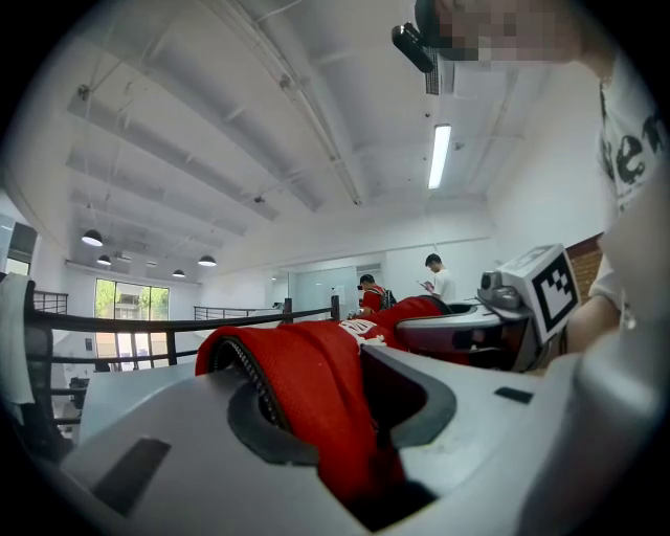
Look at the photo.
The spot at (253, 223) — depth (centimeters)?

475.6 cm

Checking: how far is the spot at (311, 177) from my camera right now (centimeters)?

310.6 cm

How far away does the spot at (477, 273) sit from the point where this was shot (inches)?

106.4 in

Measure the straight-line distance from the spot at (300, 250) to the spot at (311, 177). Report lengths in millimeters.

1872 mm

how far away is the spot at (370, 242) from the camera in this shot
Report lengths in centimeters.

356.2 cm

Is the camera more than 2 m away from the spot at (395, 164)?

yes

